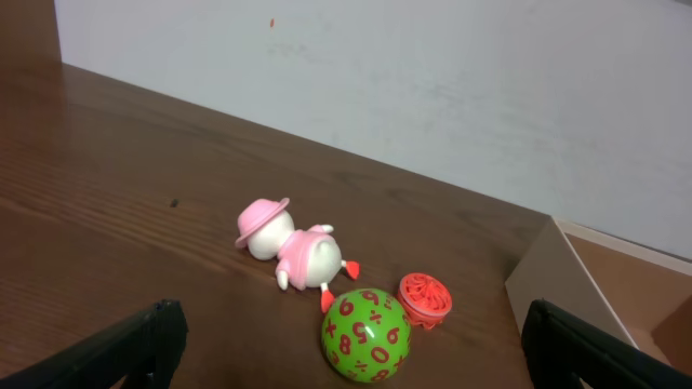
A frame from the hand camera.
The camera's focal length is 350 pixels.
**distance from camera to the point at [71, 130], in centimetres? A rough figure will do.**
about 45 centimetres

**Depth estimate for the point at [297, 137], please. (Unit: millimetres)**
about 625 millimetres

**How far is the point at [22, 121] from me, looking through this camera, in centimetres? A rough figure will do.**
about 43 centimetres

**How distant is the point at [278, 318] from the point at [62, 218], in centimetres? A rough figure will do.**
about 22 centimetres

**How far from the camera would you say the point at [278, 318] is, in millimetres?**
about 294 millimetres

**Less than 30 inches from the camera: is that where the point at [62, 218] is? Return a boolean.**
true

